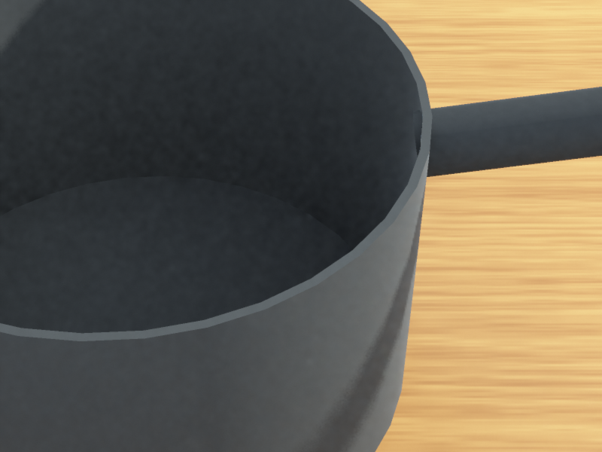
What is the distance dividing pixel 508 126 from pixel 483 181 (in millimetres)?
158

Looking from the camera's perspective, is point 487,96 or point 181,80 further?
point 487,96

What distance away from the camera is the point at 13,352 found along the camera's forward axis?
0.419 m

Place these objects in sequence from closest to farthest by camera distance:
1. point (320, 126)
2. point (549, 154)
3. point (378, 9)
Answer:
point (549, 154) → point (320, 126) → point (378, 9)

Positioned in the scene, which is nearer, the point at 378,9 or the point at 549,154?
the point at 549,154

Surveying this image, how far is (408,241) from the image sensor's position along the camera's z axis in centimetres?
47.1

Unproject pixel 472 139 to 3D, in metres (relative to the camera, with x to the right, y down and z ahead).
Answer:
(0.054, -0.027, 0.478)

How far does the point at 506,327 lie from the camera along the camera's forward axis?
22.53 inches

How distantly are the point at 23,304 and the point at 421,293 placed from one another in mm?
153

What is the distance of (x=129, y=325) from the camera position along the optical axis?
0.567 metres

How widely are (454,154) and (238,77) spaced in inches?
5.29

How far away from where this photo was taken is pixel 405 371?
1.824 ft

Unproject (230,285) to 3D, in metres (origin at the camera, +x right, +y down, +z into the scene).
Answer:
(-0.027, 0.023, 0.582)

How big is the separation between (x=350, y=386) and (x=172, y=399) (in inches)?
2.70

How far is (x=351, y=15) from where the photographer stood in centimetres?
53.2

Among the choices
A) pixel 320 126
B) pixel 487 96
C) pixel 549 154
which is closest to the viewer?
pixel 549 154

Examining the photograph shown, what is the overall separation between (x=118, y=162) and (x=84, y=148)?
1.6 centimetres

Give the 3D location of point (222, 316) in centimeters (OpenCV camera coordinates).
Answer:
(-2.2, 2.5, 41.8)

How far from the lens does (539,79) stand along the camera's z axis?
68.4 centimetres

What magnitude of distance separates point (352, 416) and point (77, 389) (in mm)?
105

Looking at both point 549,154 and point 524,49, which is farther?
point 524,49

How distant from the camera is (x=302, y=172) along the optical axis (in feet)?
1.967

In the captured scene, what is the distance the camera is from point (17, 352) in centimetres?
41.8
